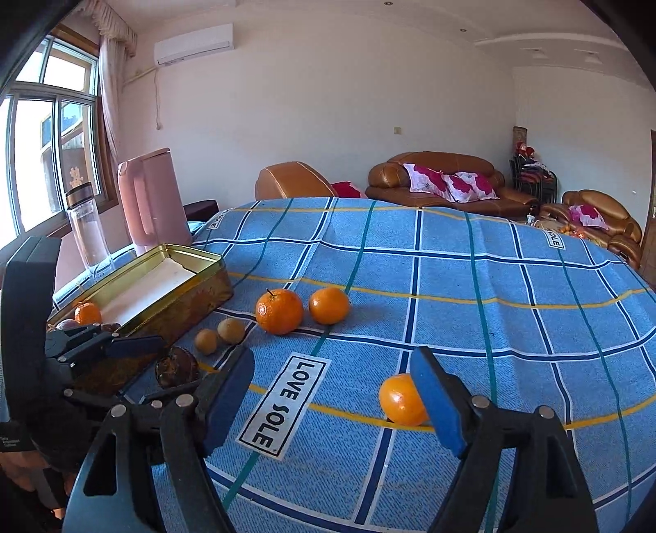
Operator: the camera and the point at 171,469 less than 0.86 inches apart? (yes/no)
Robot: No.
Operator: the camera and the point at 190,321 less than 5 inches apart? (yes/no)
Robot: No.
Operator: the camera and the point at 393,446 less than 8.7 inches apart? (yes/no)
Robot: Yes.
Operator: the camera and the point at 406,329 less than 20 inches apart? (yes/no)
Robot: Yes.
Operator: the camera and the point at 352,169 less than 200 inches apart? (yes/no)
Robot: Yes.
Operator: the camera and the point at 406,429 less than 3 inches apart? (yes/no)
Robot: No.
